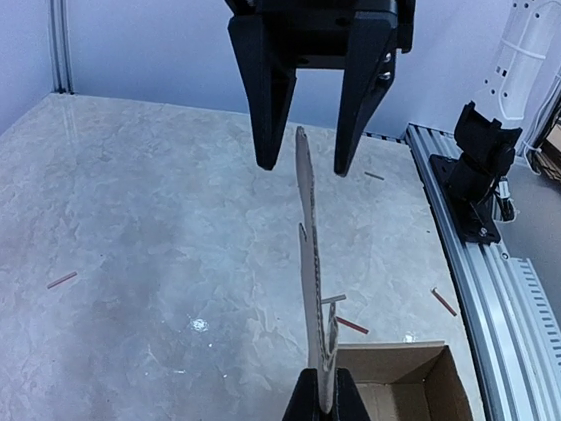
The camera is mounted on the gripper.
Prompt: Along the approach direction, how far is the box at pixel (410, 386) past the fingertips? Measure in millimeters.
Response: It's 114 millimeters.

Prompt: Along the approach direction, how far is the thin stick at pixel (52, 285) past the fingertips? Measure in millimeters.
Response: It's 151 millimeters.

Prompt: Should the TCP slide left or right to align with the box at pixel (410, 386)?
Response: I'd say right.

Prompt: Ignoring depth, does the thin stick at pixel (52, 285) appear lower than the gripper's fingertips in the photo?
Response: No.

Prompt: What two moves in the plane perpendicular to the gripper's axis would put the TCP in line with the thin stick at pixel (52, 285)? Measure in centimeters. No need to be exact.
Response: Shift 26 centimeters to the left and 10 centimeters down.

